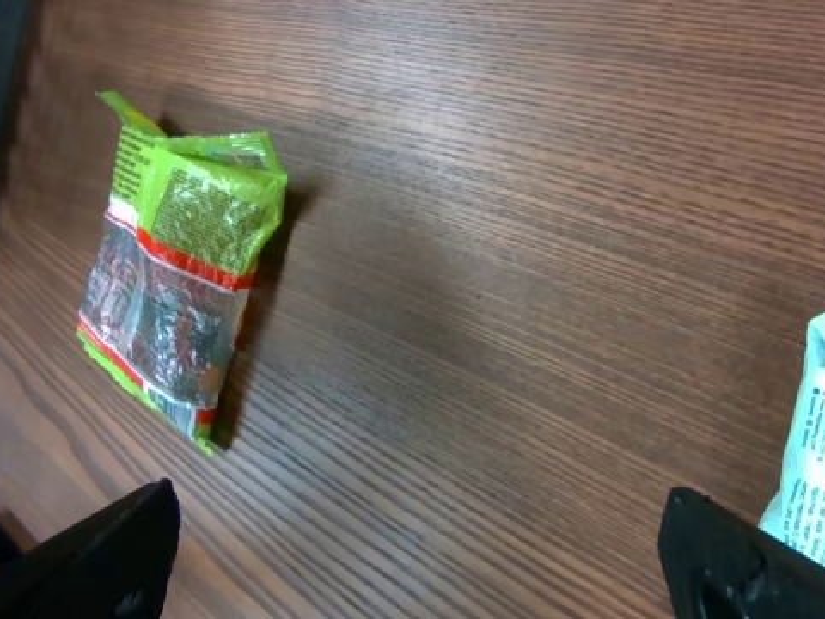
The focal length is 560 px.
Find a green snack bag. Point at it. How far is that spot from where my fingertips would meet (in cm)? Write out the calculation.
Where the fingertips would meet: at (418, 513), depth ≈ 9.5 cm
Green snack bag: at (193, 215), depth ≈ 28.2 cm
Forward = object depth − fingertip depth = 28.2 − 9.5 = 18.7 cm
Right of the fingertips ≈ -11.4 cm
Down from the fingertips ≈ -8.2 cm
Total distance = √(forward² + right² + down²) = √(18.7² + (-11.4)² + (-8.2)²) = 23.4 cm
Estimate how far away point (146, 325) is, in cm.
30.0
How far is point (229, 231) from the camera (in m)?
0.278
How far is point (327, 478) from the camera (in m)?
0.270
